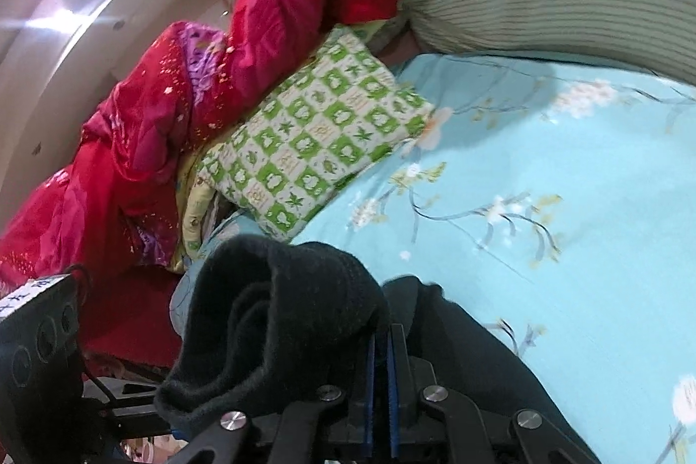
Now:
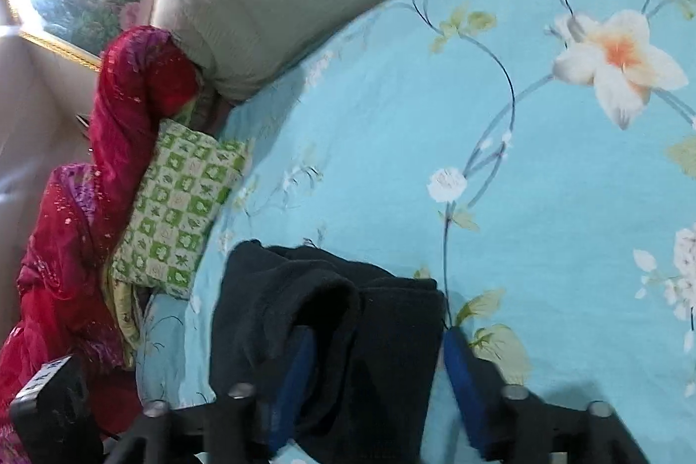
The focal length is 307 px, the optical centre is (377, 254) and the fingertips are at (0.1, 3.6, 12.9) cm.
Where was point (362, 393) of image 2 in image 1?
out of view
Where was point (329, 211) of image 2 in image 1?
[555, 317]
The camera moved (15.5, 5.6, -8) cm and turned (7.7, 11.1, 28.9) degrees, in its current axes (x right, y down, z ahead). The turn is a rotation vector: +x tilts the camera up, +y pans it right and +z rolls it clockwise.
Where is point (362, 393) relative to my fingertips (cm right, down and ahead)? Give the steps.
Match in image 1: out of view, so can't triangulate
Depth by eye ≈ 15.2 cm
Right of the camera ≈ -0.8 cm
Down from the camera ≈ 7.4 cm
Offset = (right, down, depth) - fingertips = (-0.8, 7.4, 15.2) - (0.1, 3.6, 12.9) = (-0.9, 3.8, 2.3) cm
Would the fingertips close on that exact spot? no
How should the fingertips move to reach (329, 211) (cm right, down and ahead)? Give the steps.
Match in image 1: (555, 317)
Lens distortion: too large to triangulate
Depth by eye ≈ 29.6 cm
Right of the camera = (x - centre x) * depth / focal length = (329 - 377) * 29.6 / 307 = -4.6 cm
Down from the camera = (y - centre y) * depth / focal length = (211 - 254) * 29.6 / 307 = -4.1 cm
Offset = (right, down, depth) - fingertips = (-4.6, -4.1, 29.6) - (0.1, 3.6, 12.9) = (-4.7, -7.7, 16.7) cm
Would the fingertips close on that exact spot? no
